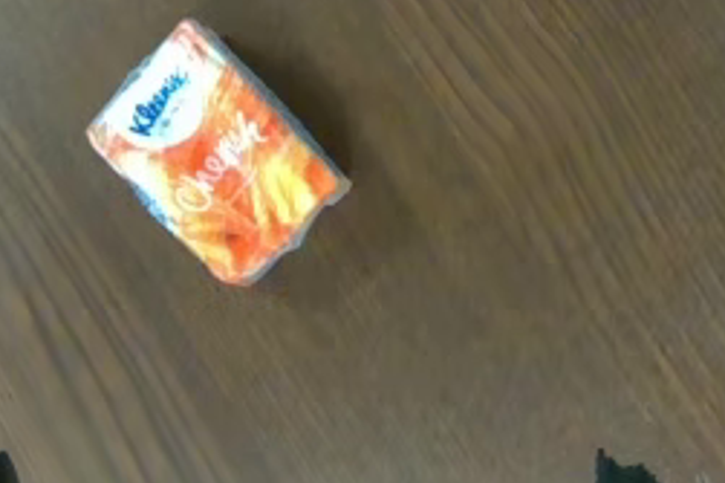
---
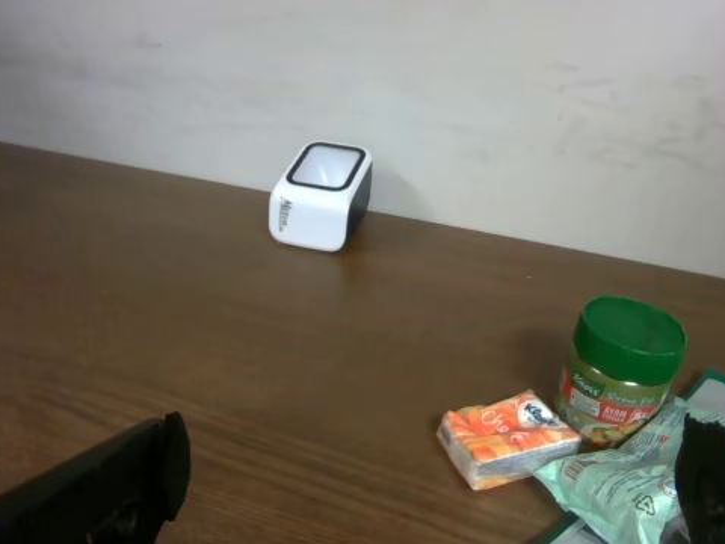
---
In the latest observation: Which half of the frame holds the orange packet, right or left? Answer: right
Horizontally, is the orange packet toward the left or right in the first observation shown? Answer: left
